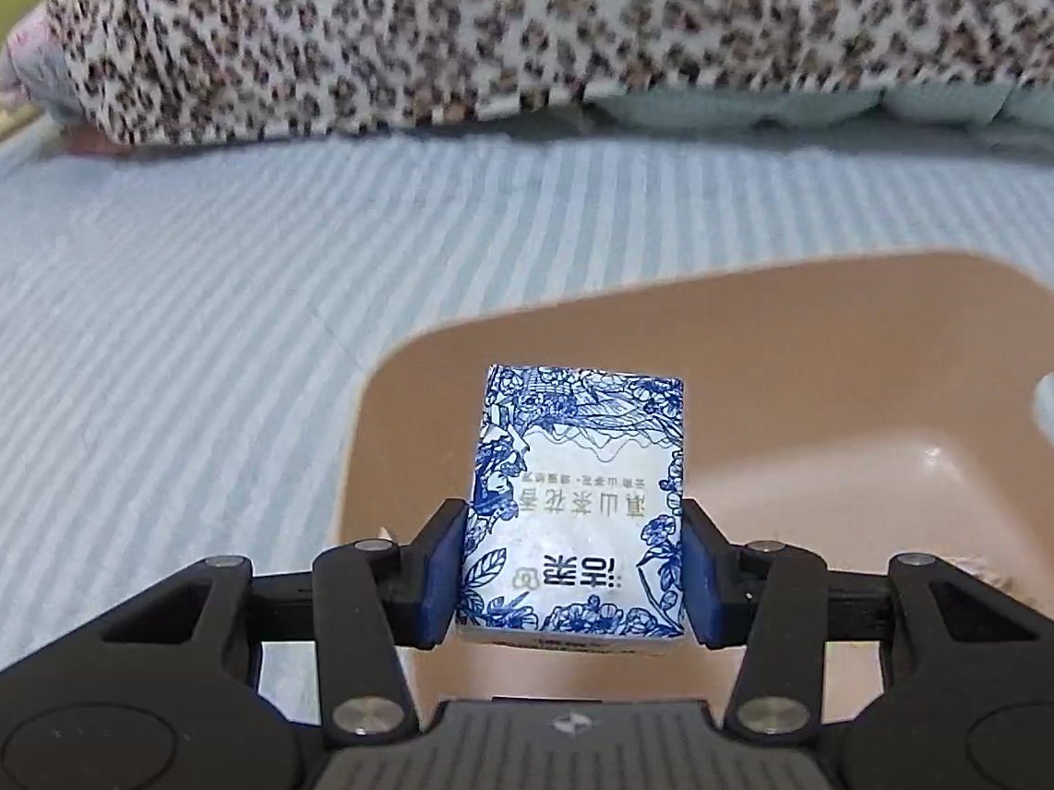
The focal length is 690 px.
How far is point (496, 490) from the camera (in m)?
0.13
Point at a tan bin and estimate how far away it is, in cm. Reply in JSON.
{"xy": [860, 424], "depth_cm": 32.2}
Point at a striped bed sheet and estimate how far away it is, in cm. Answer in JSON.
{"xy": [101, 374], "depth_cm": 37.8}
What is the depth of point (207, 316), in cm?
42.5
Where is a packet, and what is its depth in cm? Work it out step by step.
Location: (579, 461)
Opposite edges: (470, 503), (679, 514)
Apparent size = √((679 - 470)² + (514 - 503)²) = 209 px
Physical size ≈ 4.0 cm
Depth = focal length × physical size / apparent size = 690 × 4.0 / 209 = 13.2 cm
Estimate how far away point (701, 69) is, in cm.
56.8
